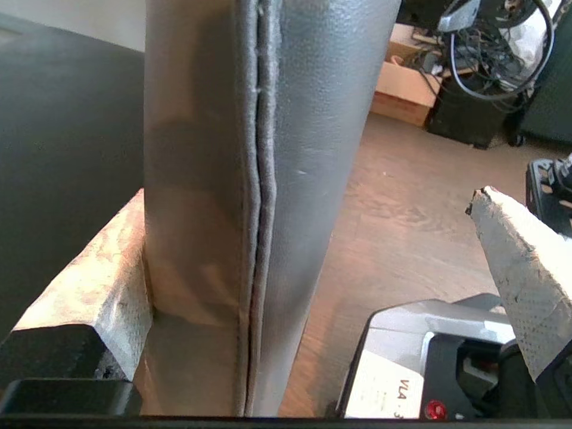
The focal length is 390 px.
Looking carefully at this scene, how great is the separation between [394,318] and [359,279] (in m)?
0.392

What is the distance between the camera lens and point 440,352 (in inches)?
24.07

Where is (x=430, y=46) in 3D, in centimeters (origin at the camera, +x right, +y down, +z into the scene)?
(64.3, -74.6, 171.0)

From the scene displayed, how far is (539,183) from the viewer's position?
0.653 m

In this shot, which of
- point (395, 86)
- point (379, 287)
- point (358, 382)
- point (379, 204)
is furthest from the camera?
point (395, 86)

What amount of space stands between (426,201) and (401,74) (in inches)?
23.15

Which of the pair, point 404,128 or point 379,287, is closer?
point 379,287

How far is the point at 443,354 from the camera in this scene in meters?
0.611

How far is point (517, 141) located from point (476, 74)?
16.20 inches

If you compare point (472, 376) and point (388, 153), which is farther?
point (388, 153)

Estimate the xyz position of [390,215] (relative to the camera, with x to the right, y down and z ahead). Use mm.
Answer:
(342, 4, 1261)

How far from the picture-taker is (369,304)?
0.981 m

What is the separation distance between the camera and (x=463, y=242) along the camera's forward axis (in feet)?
3.955

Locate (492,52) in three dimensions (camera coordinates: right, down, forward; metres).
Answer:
(0.813, -0.637, 1.505)

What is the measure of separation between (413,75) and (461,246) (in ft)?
2.559

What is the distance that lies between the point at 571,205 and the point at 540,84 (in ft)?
3.809

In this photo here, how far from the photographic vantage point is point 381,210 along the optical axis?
1.276m

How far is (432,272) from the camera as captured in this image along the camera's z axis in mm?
1094

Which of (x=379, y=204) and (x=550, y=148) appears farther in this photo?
(x=550, y=148)

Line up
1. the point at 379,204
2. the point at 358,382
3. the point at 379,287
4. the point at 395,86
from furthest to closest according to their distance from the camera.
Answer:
the point at 395,86 > the point at 379,204 > the point at 379,287 > the point at 358,382

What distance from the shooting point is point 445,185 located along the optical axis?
144.3 centimetres

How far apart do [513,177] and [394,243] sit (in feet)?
2.474

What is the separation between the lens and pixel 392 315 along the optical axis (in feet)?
2.144
